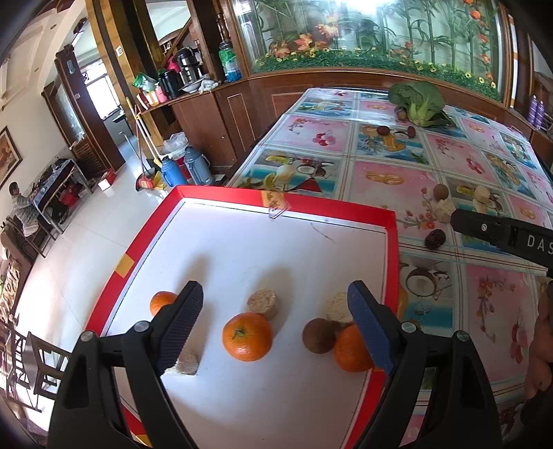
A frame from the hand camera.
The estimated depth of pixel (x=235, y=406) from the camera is 112 mm.
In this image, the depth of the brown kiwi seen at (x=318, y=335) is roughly 122 mm.
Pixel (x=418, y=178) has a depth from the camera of 241 mm.
